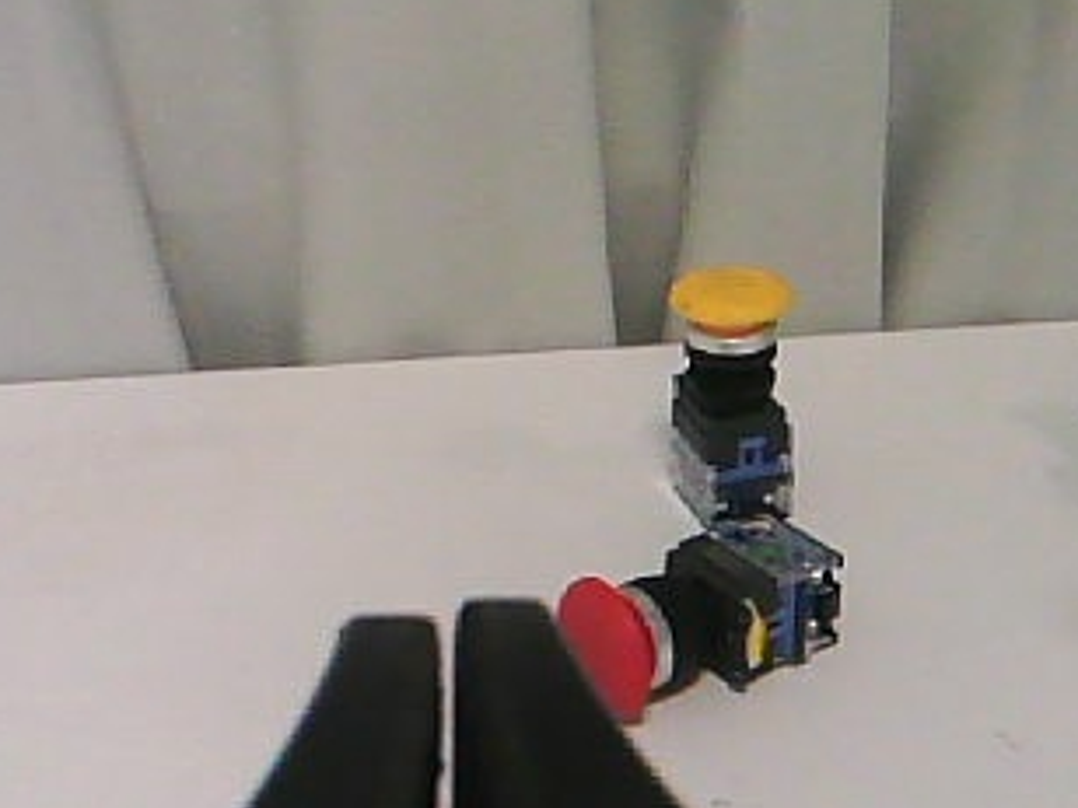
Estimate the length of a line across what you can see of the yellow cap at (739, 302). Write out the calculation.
Real size ≈ 3.8 cm
Endpoints: (670, 302), (792, 302)
Size in pixels = 792 − 670 = 122 px
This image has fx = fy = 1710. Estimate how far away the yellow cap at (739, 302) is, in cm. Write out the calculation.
Depth = focal length × real size / size in pixels = 1710 × 3.8 / 122 = 53.3 cm
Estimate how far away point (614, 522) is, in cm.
56.6
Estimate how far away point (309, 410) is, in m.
0.654
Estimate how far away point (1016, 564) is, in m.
0.527
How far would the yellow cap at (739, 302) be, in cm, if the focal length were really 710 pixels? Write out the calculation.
Depth = focal length × real size / size in pixels = 710 × 3.8 / 122 = 22.1 cm
